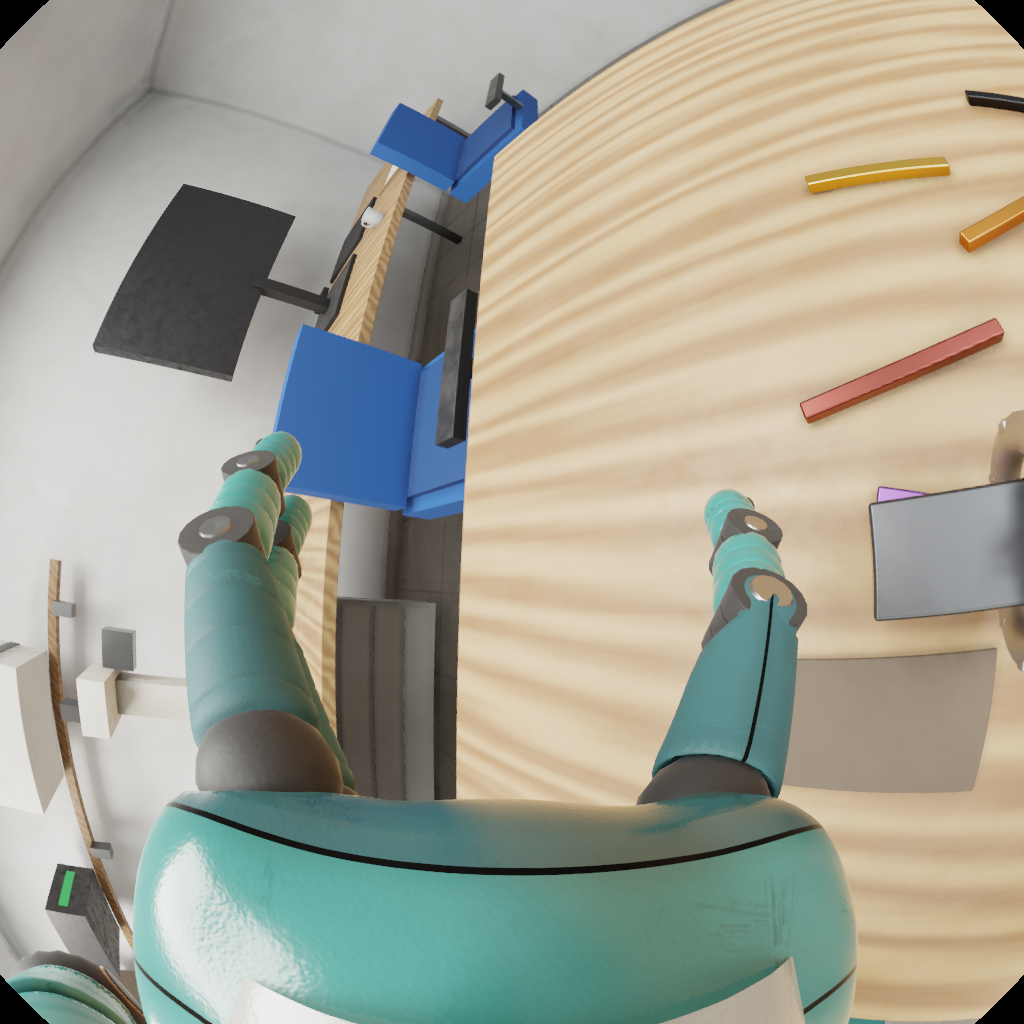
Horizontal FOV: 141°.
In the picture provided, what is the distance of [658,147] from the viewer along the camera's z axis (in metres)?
0.344

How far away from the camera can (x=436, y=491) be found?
102.0 centimetres

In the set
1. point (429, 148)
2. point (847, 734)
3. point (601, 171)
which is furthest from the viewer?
point (429, 148)

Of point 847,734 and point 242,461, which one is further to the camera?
point 847,734

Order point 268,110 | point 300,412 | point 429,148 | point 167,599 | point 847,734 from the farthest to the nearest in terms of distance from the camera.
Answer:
point 268,110
point 167,599
point 429,148
point 300,412
point 847,734

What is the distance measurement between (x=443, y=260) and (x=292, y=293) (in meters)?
1.541

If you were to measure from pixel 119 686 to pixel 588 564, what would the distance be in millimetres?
1503

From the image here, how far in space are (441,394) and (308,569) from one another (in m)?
0.717

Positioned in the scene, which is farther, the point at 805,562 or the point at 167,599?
the point at 167,599

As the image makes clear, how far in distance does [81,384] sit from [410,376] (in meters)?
1.866

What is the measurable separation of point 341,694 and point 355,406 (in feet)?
3.855

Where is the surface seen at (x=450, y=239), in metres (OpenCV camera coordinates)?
(-0.436, -1.932, 2.493)

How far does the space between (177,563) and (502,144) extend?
2.311 m

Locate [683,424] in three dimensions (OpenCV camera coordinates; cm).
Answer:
(13.6, -7.0, 30.7)

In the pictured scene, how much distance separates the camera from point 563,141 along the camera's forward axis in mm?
490

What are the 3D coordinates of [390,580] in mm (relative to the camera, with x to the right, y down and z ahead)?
(-698, 393, 2299)

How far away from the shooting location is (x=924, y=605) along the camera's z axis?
104 millimetres

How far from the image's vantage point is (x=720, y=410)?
28.3cm

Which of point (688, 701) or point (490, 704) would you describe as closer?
point (688, 701)

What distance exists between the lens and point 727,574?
3.60 inches

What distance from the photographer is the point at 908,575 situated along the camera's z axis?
112mm

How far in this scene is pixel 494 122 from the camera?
1.224 meters

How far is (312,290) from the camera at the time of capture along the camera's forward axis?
212.8 cm
